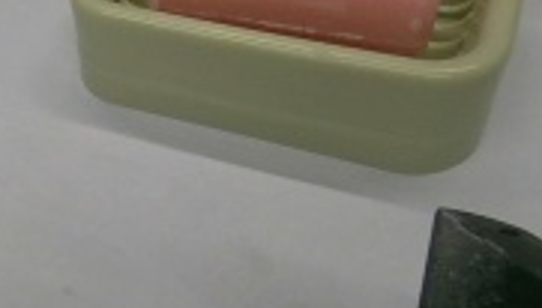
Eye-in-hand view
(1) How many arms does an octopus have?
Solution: An octopus has eight arms.
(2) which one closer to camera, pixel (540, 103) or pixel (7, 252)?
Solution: pixel (7, 252)
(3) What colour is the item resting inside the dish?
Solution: It is a pinkish-orange colour.
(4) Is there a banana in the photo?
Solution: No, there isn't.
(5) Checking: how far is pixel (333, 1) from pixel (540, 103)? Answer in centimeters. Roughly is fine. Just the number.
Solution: 7
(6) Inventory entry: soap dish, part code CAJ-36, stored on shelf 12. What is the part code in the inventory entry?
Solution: CAJ-36
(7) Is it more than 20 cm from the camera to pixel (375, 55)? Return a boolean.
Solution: False
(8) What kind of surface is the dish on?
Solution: A plain, pale grey surface.
